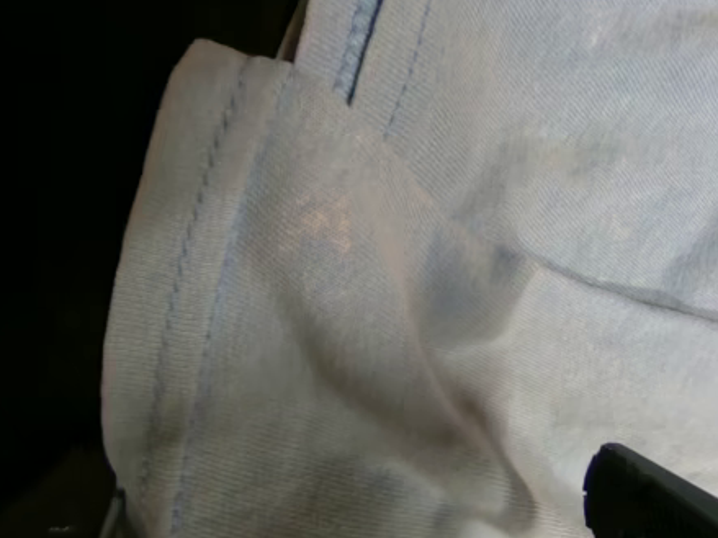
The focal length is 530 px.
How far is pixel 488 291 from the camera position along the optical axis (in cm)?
12.7

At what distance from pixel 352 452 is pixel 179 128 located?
7.1 cm

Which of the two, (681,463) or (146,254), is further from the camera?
(681,463)

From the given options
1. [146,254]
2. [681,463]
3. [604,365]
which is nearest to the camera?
[146,254]

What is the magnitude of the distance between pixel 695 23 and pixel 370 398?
118 mm

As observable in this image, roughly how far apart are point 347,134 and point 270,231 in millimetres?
24

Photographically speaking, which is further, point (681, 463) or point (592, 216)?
point (681, 463)

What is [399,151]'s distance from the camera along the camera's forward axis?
0.358ft

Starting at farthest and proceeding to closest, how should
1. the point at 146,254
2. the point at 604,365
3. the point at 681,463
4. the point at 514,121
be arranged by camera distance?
1. the point at 681,463
2. the point at 604,365
3. the point at 514,121
4. the point at 146,254

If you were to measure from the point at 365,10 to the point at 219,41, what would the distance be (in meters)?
0.028

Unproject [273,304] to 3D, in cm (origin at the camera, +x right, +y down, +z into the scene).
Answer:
(-1.5, 0.6, 9.6)

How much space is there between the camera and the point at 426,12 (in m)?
0.105

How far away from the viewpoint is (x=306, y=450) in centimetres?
10.5

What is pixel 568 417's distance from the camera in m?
0.147

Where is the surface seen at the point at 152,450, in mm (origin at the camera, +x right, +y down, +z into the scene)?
(-36, 32, 93)

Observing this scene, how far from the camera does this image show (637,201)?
13.6 cm

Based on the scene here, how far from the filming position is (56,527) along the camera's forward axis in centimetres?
8.1

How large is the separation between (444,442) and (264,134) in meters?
0.080

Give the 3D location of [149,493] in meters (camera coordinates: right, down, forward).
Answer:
(-0.038, 0.040, 0.094)

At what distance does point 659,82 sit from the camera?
129 millimetres

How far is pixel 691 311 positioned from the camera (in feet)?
0.508

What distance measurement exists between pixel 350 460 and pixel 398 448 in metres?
0.012
